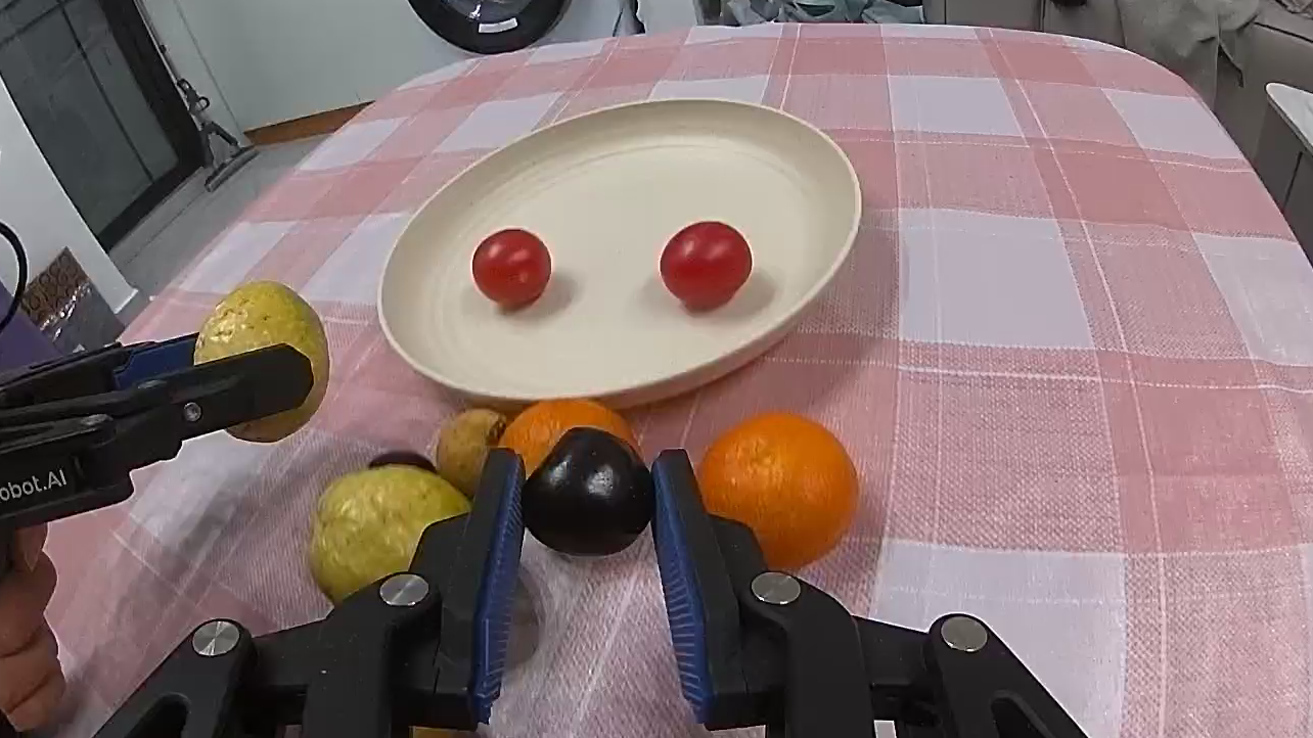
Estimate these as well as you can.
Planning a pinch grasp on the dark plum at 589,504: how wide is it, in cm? About 2.3 cm.
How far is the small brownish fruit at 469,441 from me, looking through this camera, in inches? That's 7.1 in.
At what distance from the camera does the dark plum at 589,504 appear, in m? 0.113 m or so.
